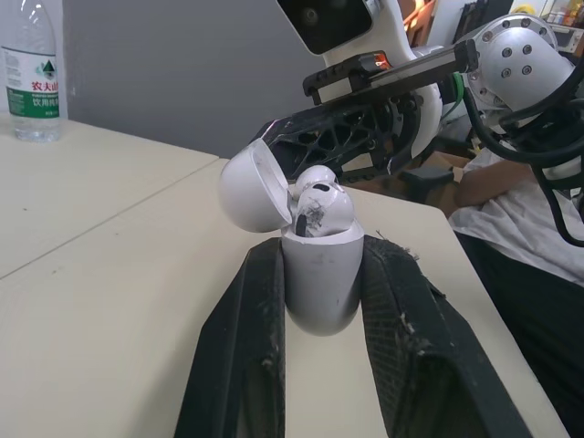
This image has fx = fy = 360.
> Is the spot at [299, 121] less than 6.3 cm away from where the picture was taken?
No
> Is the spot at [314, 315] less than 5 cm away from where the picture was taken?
No
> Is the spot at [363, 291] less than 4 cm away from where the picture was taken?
No
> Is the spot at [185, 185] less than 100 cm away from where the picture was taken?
Yes
